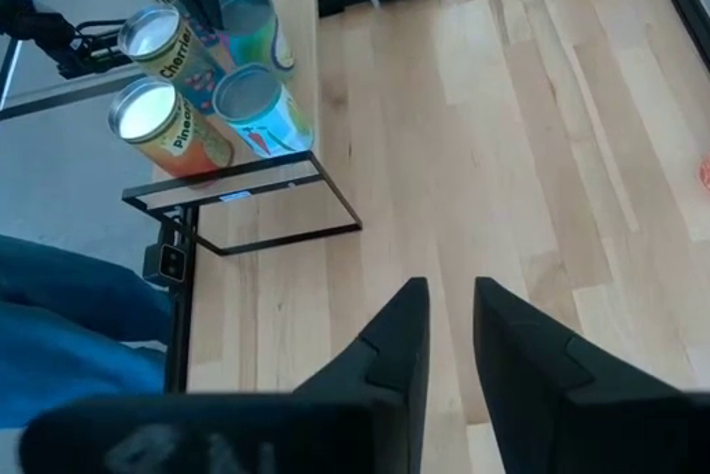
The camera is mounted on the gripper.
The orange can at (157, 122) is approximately 2 inches in width.
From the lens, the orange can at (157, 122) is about 15 inches away.
